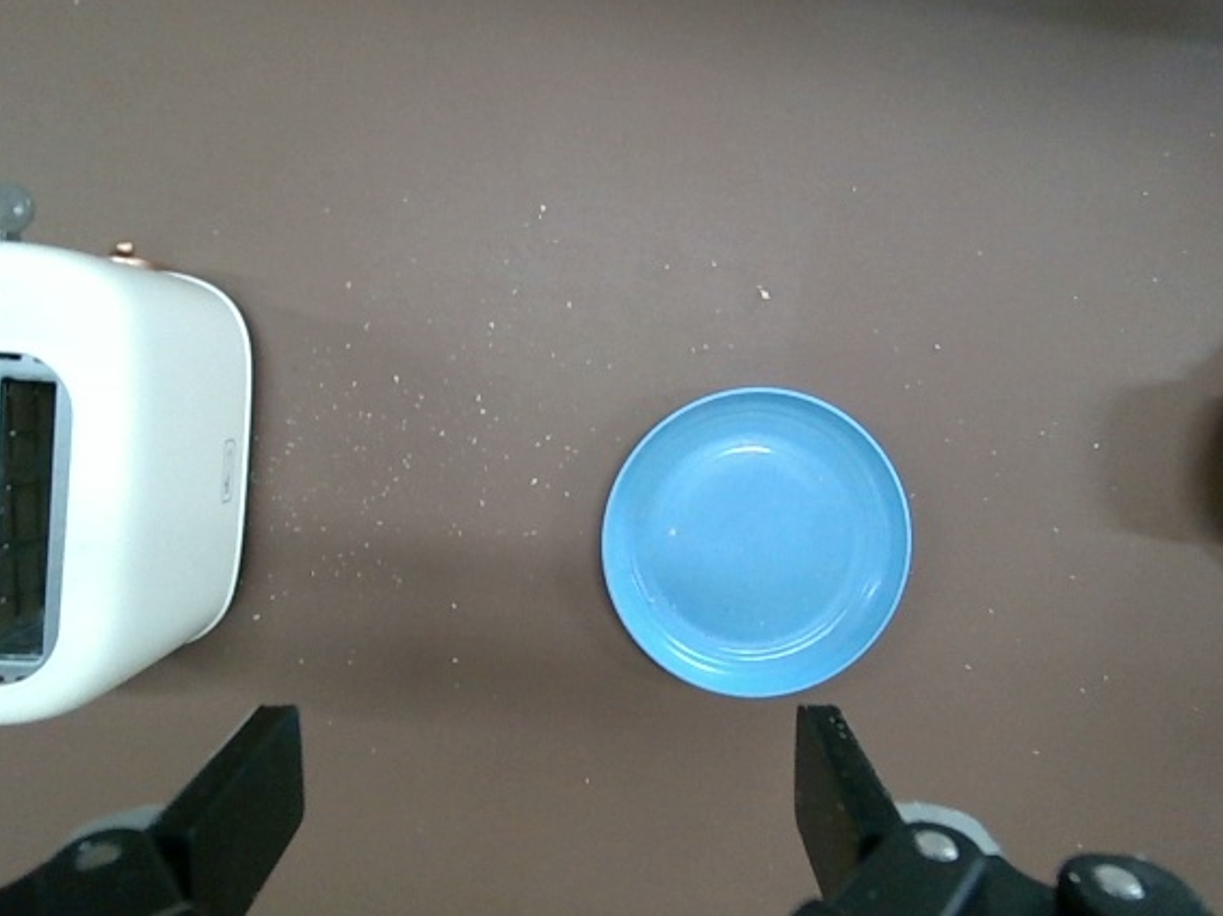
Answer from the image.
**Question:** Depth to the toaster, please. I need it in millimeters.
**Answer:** 373

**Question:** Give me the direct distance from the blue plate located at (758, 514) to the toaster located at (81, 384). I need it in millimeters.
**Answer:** 386

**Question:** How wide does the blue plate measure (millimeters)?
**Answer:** 198

